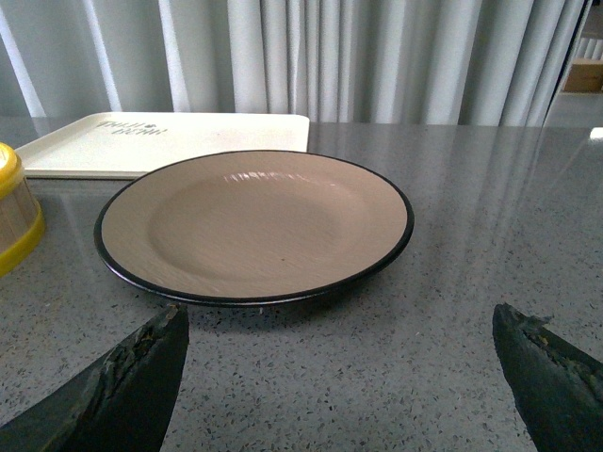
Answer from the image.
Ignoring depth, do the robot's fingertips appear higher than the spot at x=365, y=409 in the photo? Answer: Yes
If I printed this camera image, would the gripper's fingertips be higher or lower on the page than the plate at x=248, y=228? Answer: Lower
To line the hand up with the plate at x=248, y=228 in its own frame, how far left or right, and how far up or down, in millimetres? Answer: 53 mm to the left; 86 mm down
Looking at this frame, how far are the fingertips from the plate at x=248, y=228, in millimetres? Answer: Approximately 221 mm
